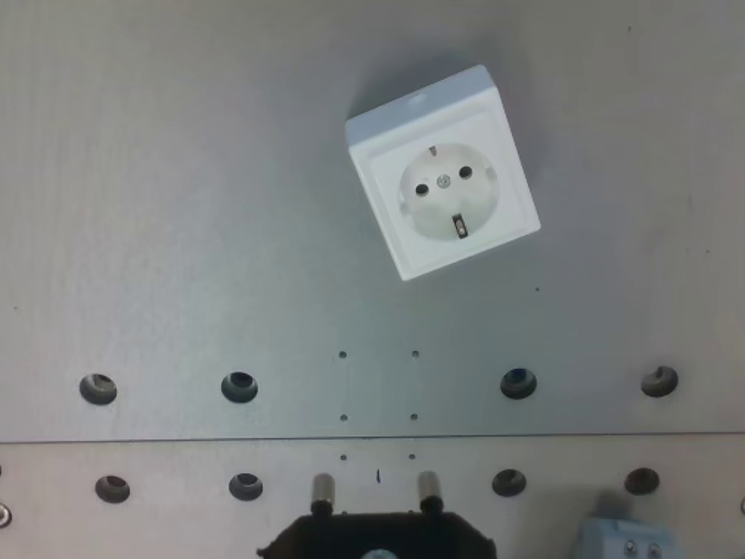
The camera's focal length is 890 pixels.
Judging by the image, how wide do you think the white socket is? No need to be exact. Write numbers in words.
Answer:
Sixty millimetres.
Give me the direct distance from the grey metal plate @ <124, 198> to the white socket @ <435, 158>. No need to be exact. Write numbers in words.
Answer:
One hundred forty-four millimetres.
